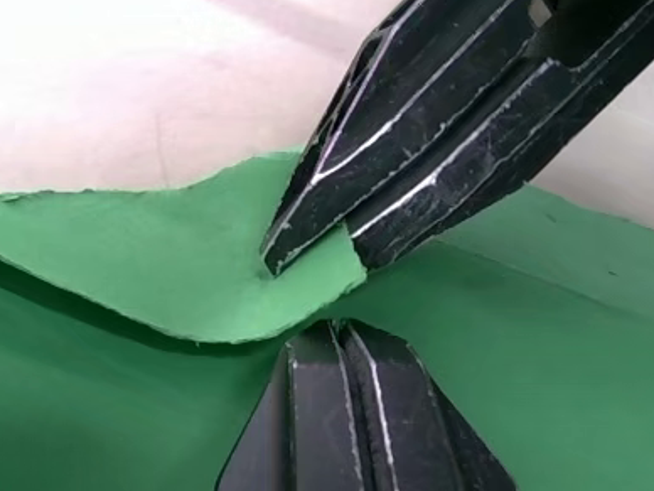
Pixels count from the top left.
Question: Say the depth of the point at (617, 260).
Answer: 0.144 m.

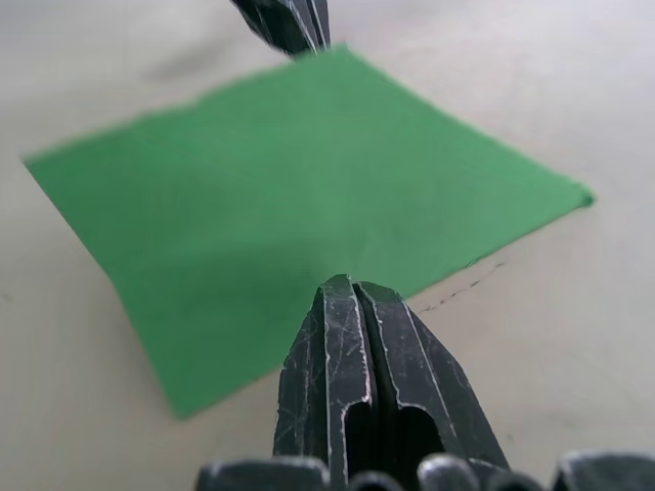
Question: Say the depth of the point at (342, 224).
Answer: 0.121 m.

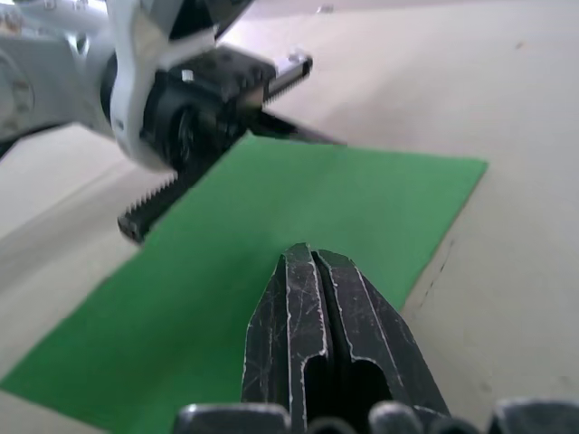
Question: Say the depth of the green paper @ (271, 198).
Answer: 0.123 m.

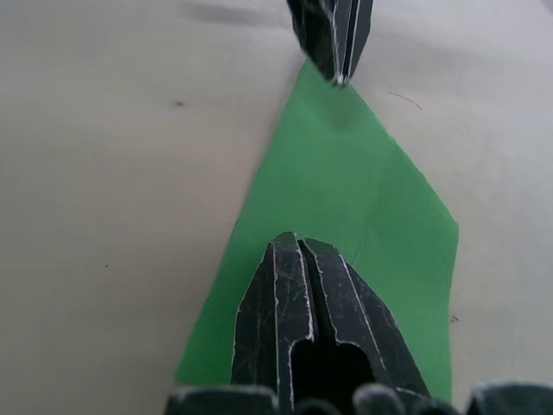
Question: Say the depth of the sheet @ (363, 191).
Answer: 0.121 m.

